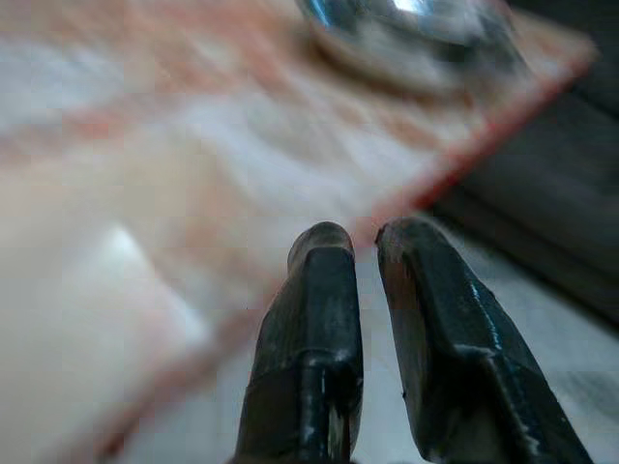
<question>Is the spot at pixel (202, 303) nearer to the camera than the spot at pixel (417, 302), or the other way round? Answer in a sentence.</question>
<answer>Measured from the camera, the closer of the spot at pixel (417, 302) and the spot at pixel (202, 303) is the spot at pixel (417, 302).</answer>
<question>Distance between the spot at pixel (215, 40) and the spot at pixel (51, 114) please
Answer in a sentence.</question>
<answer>A straight line from the spot at pixel (215, 40) to the spot at pixel (51, 114) would be 0.152 metres long.</answer>
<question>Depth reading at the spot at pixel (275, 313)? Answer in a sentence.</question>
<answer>The range from the camera to the spot at pixel (275, 313) is 0.068 metres.</answer>
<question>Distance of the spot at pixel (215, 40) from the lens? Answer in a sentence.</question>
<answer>The estimated depth of the spot at pixel (215, 40) from the camera is 0.310 metres.</answer>
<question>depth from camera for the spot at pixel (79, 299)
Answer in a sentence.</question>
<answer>The estimated depth of the spot at pixel (79, 299) from the camera is 0.135 metres.</answer>
